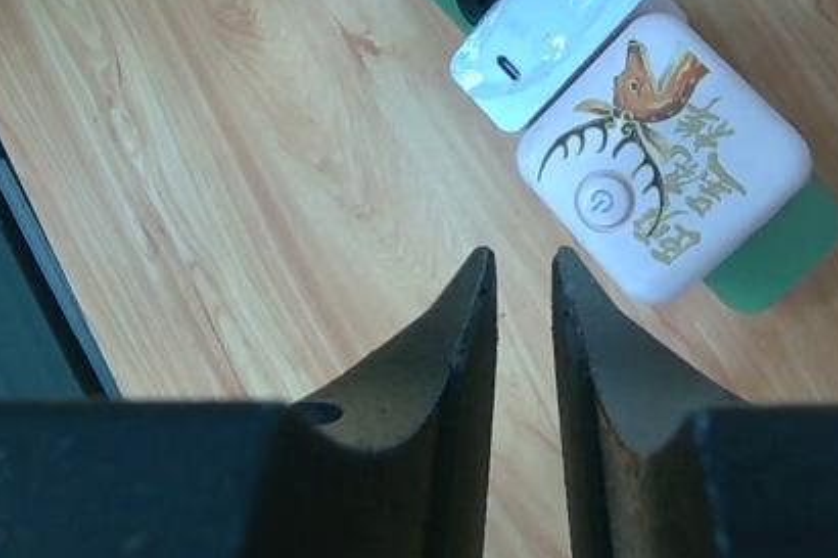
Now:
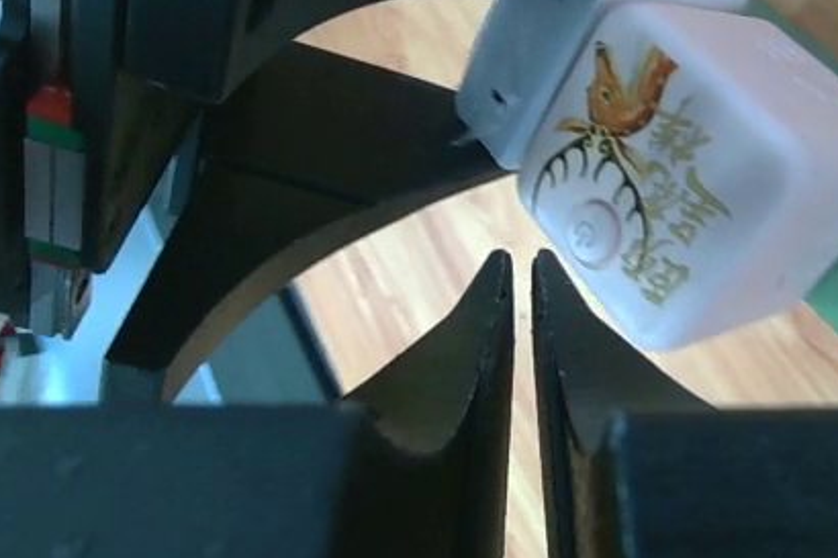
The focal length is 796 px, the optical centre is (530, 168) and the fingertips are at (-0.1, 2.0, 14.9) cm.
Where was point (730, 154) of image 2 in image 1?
[752, 145]
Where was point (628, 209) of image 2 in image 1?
[646, 183]
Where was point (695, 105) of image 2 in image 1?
[723, 104]
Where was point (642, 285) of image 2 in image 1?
[653, 247]
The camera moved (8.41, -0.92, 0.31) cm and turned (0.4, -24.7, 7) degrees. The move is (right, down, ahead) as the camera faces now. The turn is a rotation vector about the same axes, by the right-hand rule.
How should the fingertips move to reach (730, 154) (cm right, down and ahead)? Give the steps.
Same point in image 1: (752, 145)
Lens distortion: small
Without the rotation = (752, 145) rotated by (-0.4, 24.7, -7) degrees = (1197, 87)
Disparity in x = 1197 − 730 = 467 px
Pixels from centre = 1197 − 530 = 667 px
Depth = (focal length × move right − pixels from centre × move ahead) ÷ disparity = (796 × 8.41 − 667 × 0.31) ÷ 467 = (6694.36 − 206.77) ÷ 467 = 6487.59 ÷ 467 = 13.9 cm
Right of the camera = (x − centre x) × depth ÷ focal length = (730 − 530) × 13.9 ÷ 796 = 3.5 cm
Down from the camera = (y − centre y) × depth ÷ focal length = (154 − 168) × 13.9 ÷ 796 = -0.2 cm
From the fingertips = (right, down, depth) − fingertips = (3.5, -0.2, 13.9) − (-0.1, 2.0, 14.9) = (3.6, -2.2, -1.0) cm
Between the fingers? no
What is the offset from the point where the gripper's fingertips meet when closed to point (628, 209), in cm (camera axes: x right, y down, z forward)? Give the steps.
Same point in image 1: (646, 183)
Lens distortion: small
Without the rotation = (646, 183) rotated by (-0.4, 24.7, -7) degrees = (1047, 151)
Disparity in x = 1047 − 628 = 419 px
Pixels from centre = 1047 − 530 = 517 px
Depth = (focal length × move right − pixels from centre × move ahead) ÷ disparity = (796 × 8.41 − 517 × 0.31) ÷ 419 = (6694.36 − 160.27) ÷ 419 = 6534.09 ÷ 419 = 15.6 cm
Right of the camera = (x − centre x) × depth ÷ focal length = (628 − 530) × 15.6 ÷ 796 = 1.9 cm
Down from the camera = (y − centre y) × depth ÷ focal length = (209 − 168) × 15.6 ÷ 796 = 0.8 cm
From the fingertips = (right, down, depth) − fingertips = (1.9, 0.8, 15.6) − (-0.1, 2.0, 14.9) = (2.0, -1.2, 0.7) cm
Between the fingers? maybe
